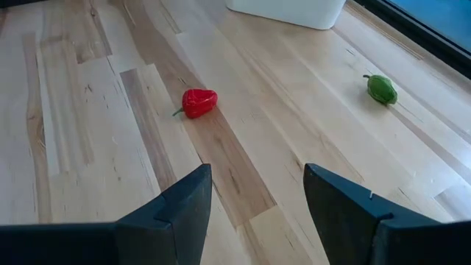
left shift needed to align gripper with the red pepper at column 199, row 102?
yes

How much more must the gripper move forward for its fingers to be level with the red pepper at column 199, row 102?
approximately 15.1 centimeters

